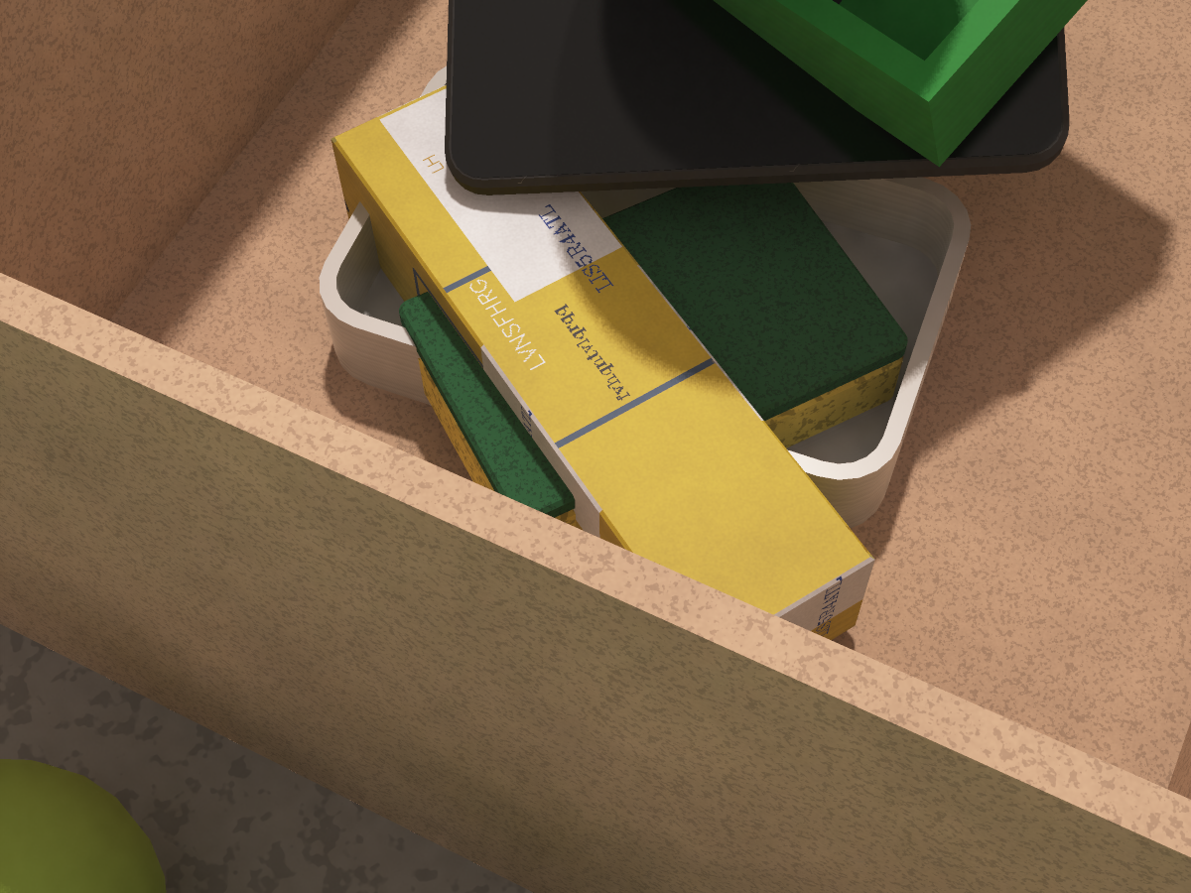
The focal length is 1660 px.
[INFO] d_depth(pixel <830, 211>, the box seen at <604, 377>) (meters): 0.063
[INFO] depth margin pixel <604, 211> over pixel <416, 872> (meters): 0.085
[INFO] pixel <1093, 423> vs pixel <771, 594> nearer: pixel <771, 594>
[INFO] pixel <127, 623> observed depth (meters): 0.340
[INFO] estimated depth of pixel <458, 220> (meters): 0.404
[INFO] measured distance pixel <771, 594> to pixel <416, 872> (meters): 0.100
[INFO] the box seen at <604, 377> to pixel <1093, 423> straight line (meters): 0.130
